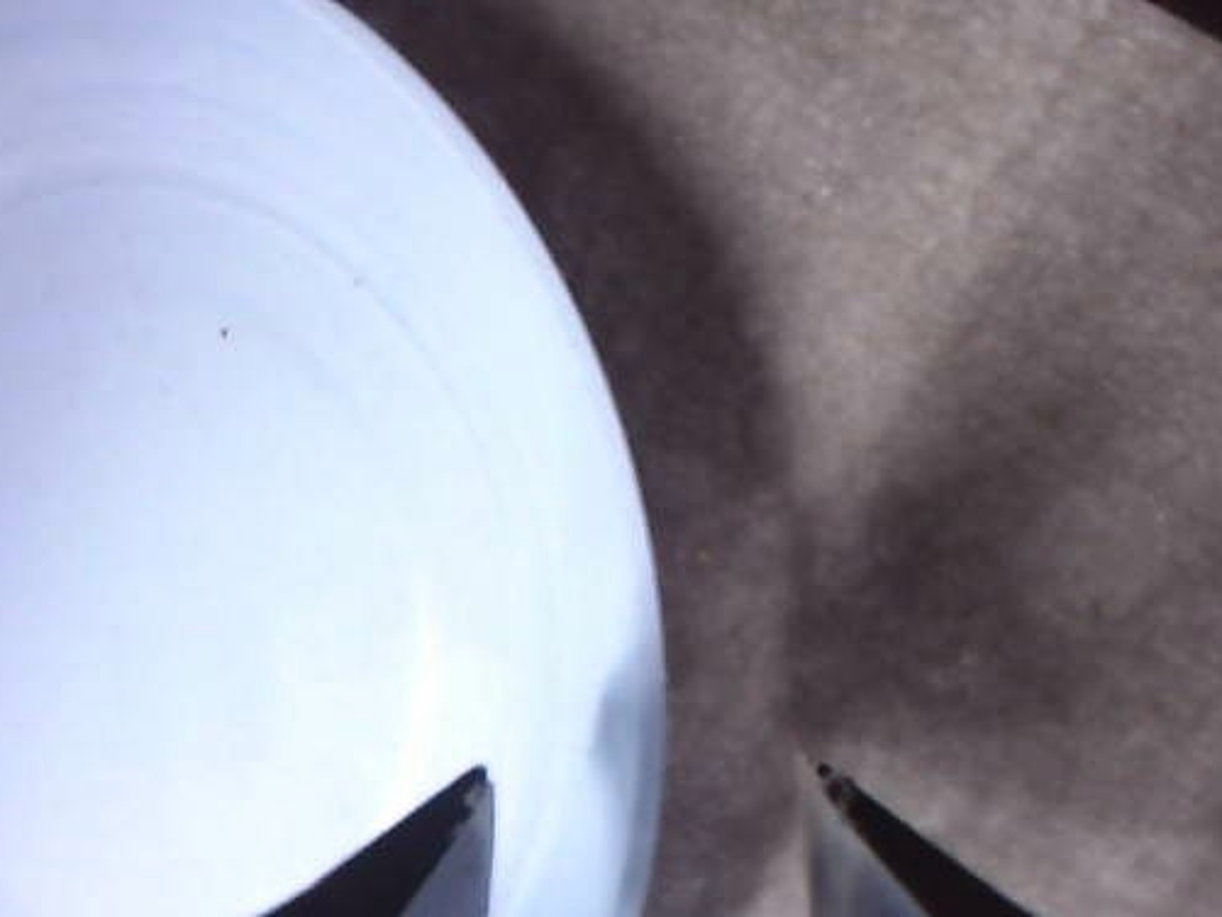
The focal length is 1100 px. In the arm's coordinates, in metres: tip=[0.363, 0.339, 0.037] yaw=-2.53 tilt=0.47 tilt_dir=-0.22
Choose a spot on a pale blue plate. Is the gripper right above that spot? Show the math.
Pale blue plate: pixel (186, 562)
Spot straight below the gripper: (665, 793)
Error right in the image ≈ -0.085 m
Error up in the image ≈ 0.027 m
Image right, in the arm's axes = (cos(yaw), sin(yaw)) = (cos(-2.53), sin(-2.53)) = (-0.819, -0.574)
Image up, in the arm's axes = (-sin(yaw), cos(yaw)) = (0.574, -0.819)
Move = error right × image right + error up × image up = -0.085 × (-0.819, -0.574) + 0.027 × (0.574, -0.819) = (0.085, 0.027) m
New position = tip + move = (0.363, 0.339) + (0.085, 0.027) = (0.448, 0.366) m
Length of the move = √(0.085² + 0.027²) = 0.089 m
Lined up (within 0.02 m)? 0.089 ≥ 0.02, so no
